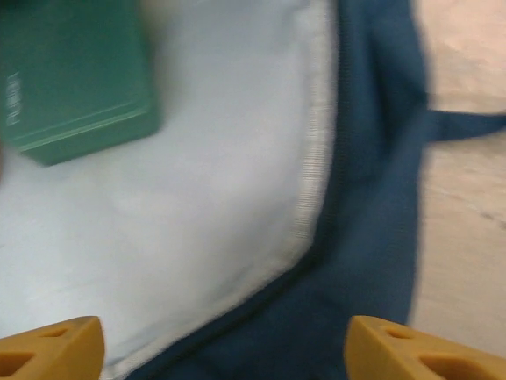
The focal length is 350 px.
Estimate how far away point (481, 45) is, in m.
0.22
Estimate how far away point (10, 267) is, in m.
0.17
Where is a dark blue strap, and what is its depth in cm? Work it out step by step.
Location: (458, 126)
Edges: (469, 113), (469, 137)
Size in the image = 137 - 113 = 24 px
Actual size ≈ 1.3 cm
Depth = focal length × actual size / size in the image = 350 × 1.3 / 24 = 19.0 cm
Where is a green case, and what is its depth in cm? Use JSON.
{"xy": [76, 91], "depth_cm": 15.5}
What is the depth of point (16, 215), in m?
0.18
